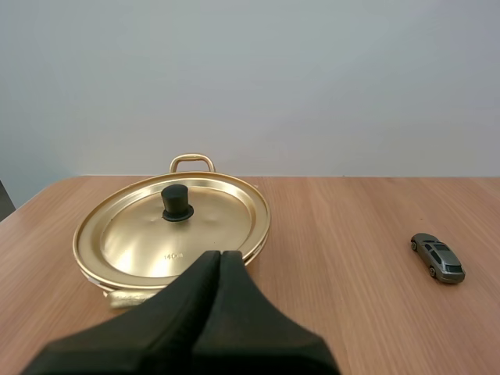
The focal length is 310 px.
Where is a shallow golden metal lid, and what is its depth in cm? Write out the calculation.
Position in the image: (127, 248)
Endpoints: (74, 249), (261, 195)
Size in pixels = sqrt((261 - 74)^2 + (249 - 195)^2) = 195 px
Actual size ≈ 16.8 cm
Depth = focal length * actual size / size in pixels = 310 * 16.8 / 195 = 26.7 cm
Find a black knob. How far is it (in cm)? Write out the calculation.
Position in the image: (174, 194)
Endpoints: (176, 184), (178, 220)
Size in pixels = sqrt((178 - 176)^2 + (220 - 184)^2) = 36 px
Actual size ≈ 3.1 cm
Depth = focal length * actual size / size in pixels = 310 * 3.1 / 36 = 26.7 cm
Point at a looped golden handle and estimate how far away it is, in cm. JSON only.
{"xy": [188, 156], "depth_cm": 35.0}
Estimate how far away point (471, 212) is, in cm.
40.5
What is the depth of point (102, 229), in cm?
27.1
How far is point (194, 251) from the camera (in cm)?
23.5
